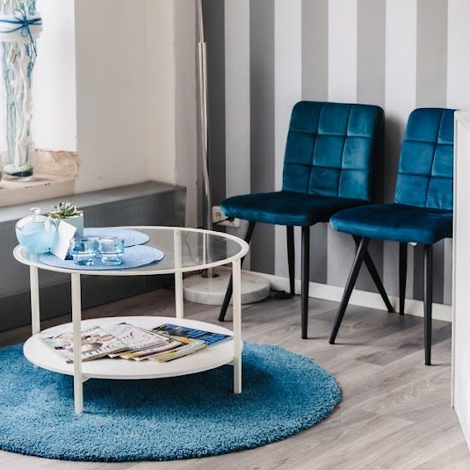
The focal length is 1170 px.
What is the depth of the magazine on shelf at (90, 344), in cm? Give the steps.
Opposite edges: (44, 339), (127, 348)
True span ~ 26.6 cm
Span in the image = sqrt((127 - 44)**2 + (348 - 339)**2) = 83 px
Distance from the camera = focal length * true span / span in the image = 1170 * 26.6 / 83 = 375.0 cm
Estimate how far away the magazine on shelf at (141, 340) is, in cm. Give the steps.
Opposite edges: (116, 352), (171, 340)
True span ~ 18.0 cm
Span in the image = sqrt((171 - 116)**2 + (352 - 340)**2) = 56 px
Distance from the camera = focal length * true span / span in the image = 1170 * 18.0 / 56 = 376.1 cm
